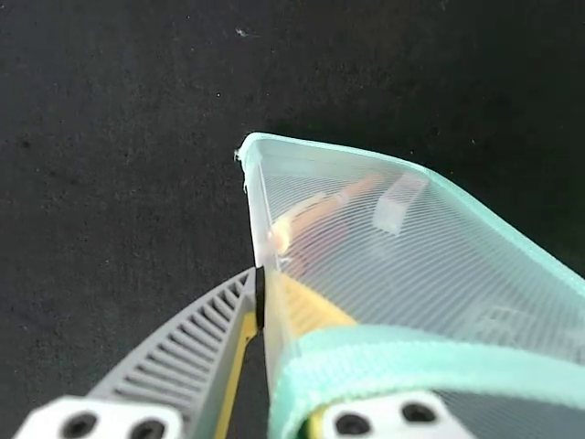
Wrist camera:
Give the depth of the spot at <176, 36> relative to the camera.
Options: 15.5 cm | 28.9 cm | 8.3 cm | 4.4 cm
28.9 cm
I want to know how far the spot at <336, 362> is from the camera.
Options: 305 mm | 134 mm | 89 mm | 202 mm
89 mm
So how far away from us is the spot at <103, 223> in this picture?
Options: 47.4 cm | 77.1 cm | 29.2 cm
29.2 cm
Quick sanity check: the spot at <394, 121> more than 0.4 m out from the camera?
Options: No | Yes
No
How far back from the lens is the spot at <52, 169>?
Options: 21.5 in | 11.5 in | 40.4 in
11.5 in
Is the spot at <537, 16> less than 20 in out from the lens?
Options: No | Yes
Yes
